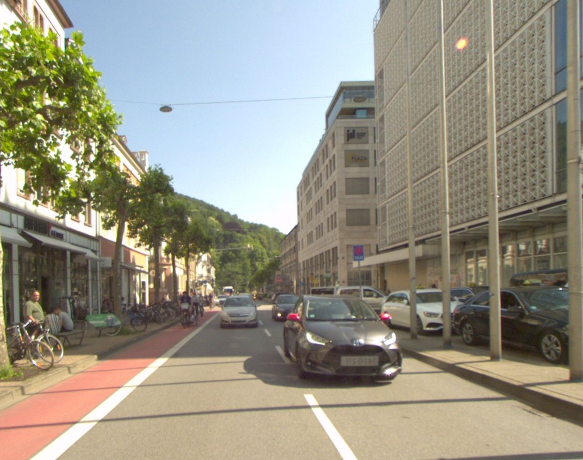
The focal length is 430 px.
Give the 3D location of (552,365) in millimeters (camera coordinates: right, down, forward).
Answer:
(4819, 2585, 8411)

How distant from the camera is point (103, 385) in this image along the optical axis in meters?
7.54

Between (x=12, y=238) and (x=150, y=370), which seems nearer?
(x=150, y=370)

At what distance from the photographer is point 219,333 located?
17.2 m

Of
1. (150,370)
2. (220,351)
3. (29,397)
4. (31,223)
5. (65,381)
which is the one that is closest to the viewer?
(29,397)

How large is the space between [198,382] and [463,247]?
82.3ft

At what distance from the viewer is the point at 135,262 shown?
33760mm

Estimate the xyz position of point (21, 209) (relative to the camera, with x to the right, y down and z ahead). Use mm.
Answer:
(-11789, -931, 17714)

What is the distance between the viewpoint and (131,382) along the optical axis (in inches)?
307

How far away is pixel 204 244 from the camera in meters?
37.6

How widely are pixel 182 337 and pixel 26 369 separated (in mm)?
7406

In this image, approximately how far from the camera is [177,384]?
7.50m

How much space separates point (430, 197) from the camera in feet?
106

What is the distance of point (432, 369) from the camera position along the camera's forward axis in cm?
895

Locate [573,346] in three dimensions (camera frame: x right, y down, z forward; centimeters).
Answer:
(395, 170, 647)

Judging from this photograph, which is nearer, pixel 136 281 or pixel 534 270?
pixel 534 270

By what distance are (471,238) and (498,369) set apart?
64.2 ft

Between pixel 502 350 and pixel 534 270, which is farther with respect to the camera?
pixel 534 270

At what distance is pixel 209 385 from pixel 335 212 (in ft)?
190

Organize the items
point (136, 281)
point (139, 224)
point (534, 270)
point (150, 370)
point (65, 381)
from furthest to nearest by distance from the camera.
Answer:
point (136, 281) > point (139, 224) > point (534, 270) > point (150, 370) > point (65, 381)

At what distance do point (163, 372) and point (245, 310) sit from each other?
33.7ft

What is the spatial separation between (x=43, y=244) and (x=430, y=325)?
1620 cm

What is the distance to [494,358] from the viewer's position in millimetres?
8313
